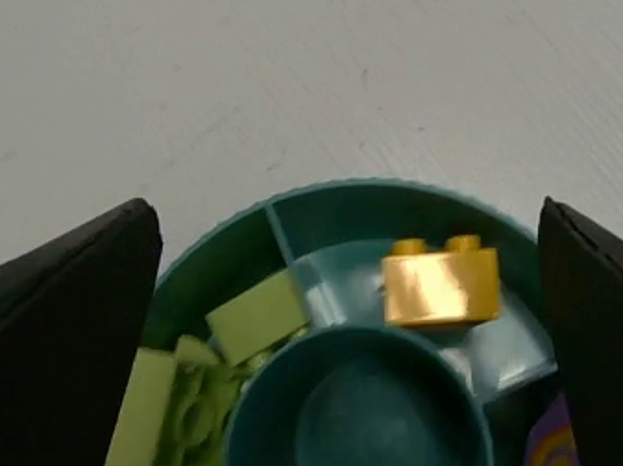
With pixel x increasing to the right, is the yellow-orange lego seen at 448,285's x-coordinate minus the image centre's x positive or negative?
positive

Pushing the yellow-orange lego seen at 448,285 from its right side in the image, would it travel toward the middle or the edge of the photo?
the middle

